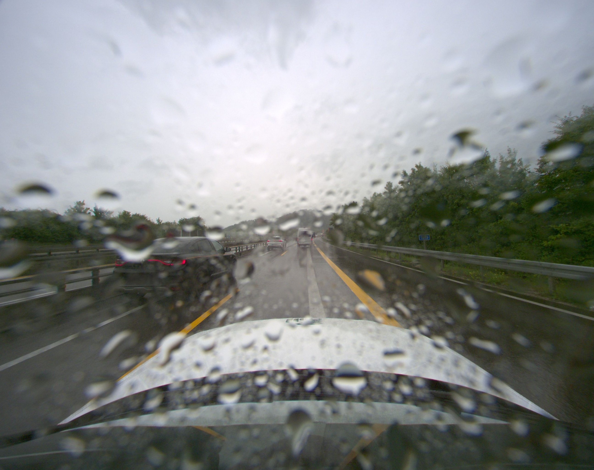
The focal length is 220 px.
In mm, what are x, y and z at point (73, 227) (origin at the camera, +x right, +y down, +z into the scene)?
(-36364, -999, 35494)

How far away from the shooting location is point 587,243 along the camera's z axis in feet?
25.5

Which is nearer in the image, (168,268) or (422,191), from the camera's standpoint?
(168,268)

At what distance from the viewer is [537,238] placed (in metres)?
9.37

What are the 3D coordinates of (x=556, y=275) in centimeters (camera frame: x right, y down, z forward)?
(605, 97, 527)

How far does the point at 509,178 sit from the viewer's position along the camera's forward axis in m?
11.1

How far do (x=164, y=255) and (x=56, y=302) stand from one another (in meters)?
2.40

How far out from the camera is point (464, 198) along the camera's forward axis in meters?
13.1

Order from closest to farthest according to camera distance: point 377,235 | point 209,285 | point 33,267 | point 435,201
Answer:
point 209,285 < point 33,267 < point 435,201 < point 377,235

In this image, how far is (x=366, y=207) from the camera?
32.7 metres

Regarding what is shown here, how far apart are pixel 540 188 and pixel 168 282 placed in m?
15.7

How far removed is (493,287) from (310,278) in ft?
18.1

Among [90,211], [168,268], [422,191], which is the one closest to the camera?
[168,268]

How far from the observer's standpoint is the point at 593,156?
25.0ft

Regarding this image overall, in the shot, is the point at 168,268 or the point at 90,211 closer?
the point at 168,268

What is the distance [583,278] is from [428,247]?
12.1m

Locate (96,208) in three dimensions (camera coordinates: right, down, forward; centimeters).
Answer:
(-3873, -476, 4197)

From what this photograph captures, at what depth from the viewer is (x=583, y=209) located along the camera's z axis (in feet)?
27.3

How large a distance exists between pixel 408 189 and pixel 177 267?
19.5 metres

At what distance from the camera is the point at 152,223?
6180 cm

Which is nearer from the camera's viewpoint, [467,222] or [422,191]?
[467,222]

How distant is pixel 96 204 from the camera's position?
42.4 metres

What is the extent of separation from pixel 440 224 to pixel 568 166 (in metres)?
6.99
